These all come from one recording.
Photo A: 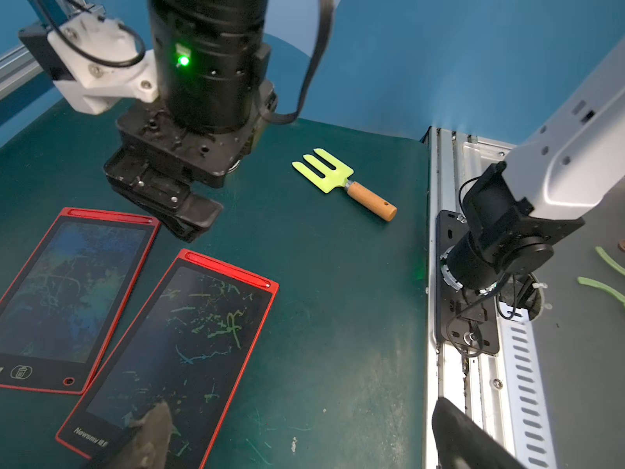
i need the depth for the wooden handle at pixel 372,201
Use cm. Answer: ~39.4cm
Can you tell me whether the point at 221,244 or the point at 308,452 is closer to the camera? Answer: The point at 308,452
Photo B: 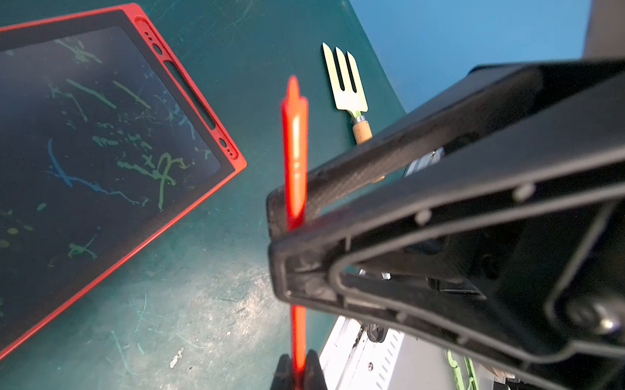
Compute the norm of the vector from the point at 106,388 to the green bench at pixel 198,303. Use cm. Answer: ~7.0cm
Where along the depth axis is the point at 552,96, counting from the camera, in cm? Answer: ~6.9cm
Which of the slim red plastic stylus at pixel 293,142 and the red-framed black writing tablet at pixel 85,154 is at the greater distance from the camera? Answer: The red-framed black writing tablet
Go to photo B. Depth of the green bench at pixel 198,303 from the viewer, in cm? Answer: ~17.9cm
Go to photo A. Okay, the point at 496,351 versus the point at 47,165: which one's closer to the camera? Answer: The point at 496,351
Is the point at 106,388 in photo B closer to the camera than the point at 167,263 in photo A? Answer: Yes
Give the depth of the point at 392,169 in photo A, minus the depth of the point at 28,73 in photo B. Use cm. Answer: 32.3cm
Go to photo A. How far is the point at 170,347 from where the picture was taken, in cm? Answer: ~27.7cm
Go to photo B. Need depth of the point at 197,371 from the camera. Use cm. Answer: ~16.9cm
